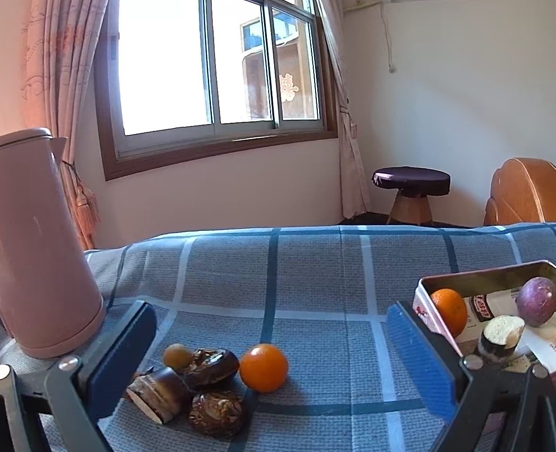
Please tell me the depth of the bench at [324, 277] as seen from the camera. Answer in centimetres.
28.8 cm

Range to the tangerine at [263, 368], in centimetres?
17.9 cm

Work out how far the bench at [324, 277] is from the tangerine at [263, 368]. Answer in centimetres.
13.3 cm

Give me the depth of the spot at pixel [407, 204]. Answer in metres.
1.848 m

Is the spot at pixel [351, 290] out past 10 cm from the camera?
yes

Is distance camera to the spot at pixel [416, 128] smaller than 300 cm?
yes

